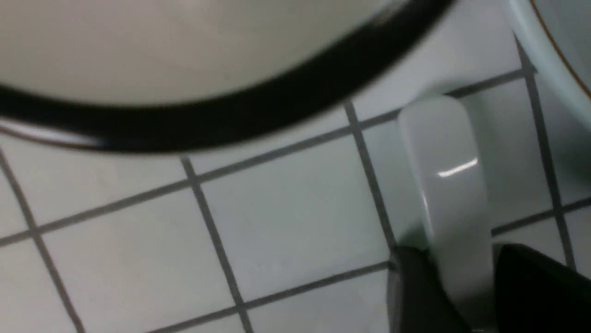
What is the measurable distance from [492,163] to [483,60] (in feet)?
0.085

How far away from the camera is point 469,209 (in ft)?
0.326

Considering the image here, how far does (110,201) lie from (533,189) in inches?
4.31

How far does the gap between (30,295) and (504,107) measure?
0.436 ft

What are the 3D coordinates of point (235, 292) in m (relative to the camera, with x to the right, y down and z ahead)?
(-0.017, 0.032, 0.113)

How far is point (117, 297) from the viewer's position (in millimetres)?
112

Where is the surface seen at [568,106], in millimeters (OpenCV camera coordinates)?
(68, -16, 105)

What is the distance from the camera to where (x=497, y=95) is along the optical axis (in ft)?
0.342

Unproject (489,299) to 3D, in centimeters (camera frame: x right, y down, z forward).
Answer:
(4.9, 3.2, 10.7)

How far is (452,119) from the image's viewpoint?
0.319 feet

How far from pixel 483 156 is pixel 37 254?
118 millimetres

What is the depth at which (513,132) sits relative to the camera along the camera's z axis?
0.348ft

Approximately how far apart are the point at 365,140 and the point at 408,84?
0.017 m

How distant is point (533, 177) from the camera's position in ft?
0.356

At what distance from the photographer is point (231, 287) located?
0.112 meters

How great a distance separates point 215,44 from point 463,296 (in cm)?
8.6

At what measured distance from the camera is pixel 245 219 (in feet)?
0.358

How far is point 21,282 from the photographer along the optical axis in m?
0.111
